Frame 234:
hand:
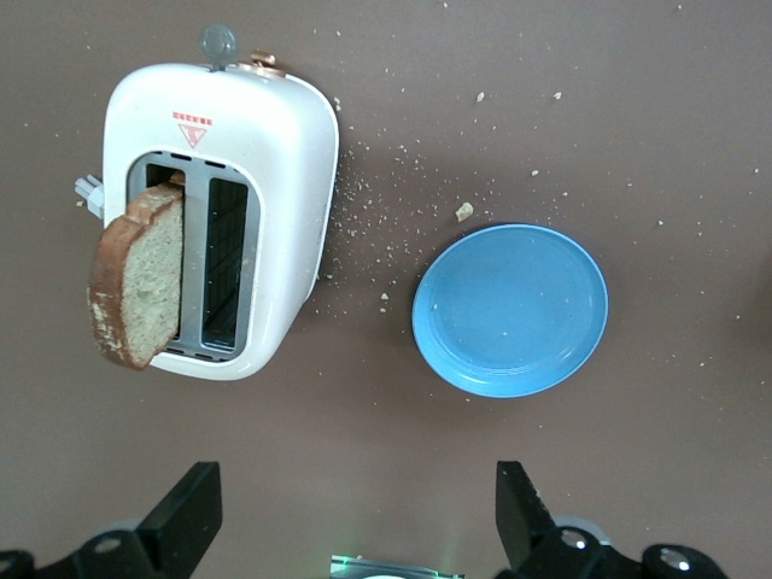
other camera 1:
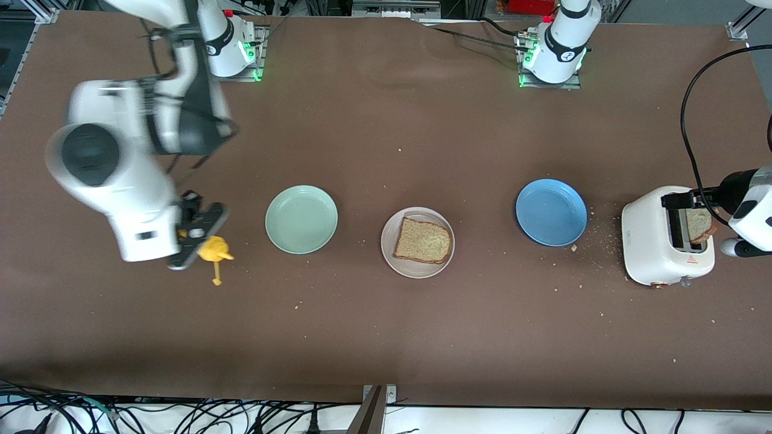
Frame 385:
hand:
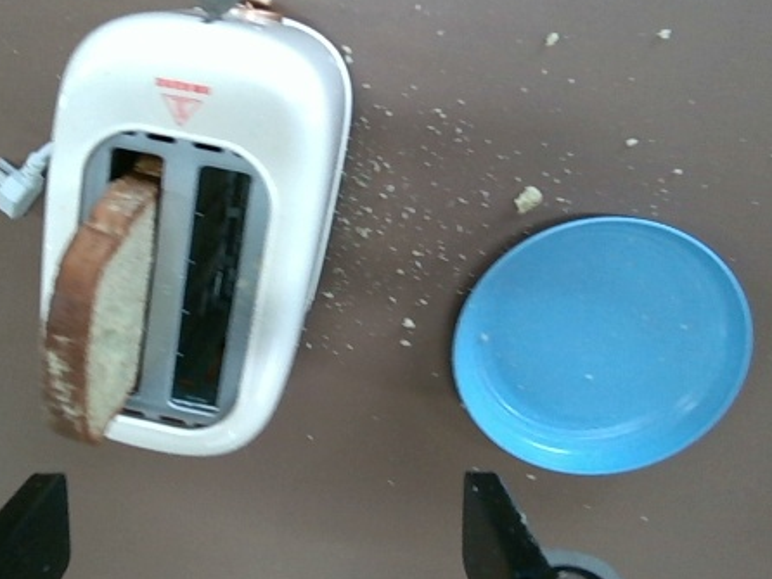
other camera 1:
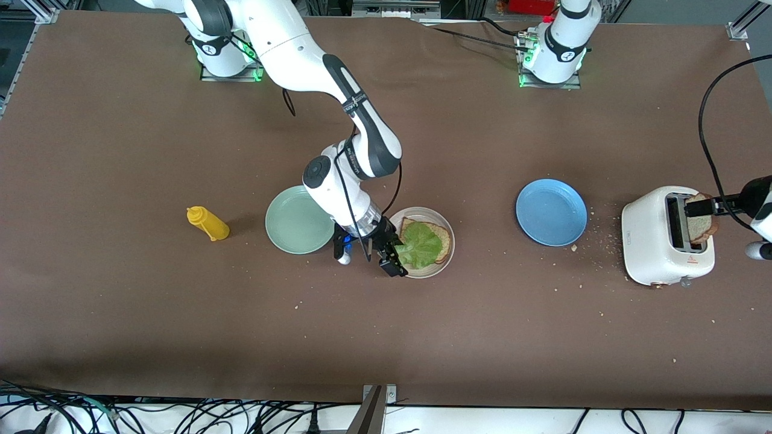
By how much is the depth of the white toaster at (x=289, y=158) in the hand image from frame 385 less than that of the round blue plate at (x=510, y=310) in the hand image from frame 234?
0.199 m.
